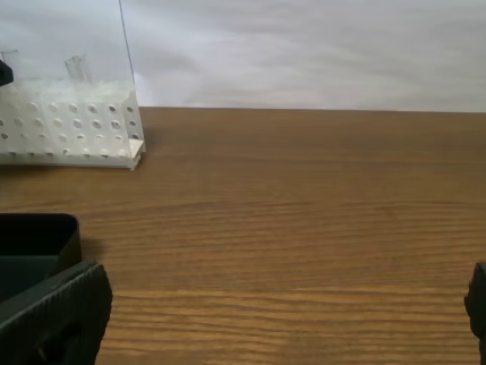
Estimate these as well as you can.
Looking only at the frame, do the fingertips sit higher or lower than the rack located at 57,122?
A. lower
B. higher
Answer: A.
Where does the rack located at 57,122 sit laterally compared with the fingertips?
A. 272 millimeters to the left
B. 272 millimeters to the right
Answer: A.
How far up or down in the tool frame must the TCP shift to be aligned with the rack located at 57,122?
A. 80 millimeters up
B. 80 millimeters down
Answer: B.
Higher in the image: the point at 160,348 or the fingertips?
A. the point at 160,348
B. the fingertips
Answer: B.
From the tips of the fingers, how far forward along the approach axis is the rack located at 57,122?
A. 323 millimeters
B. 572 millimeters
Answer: A.
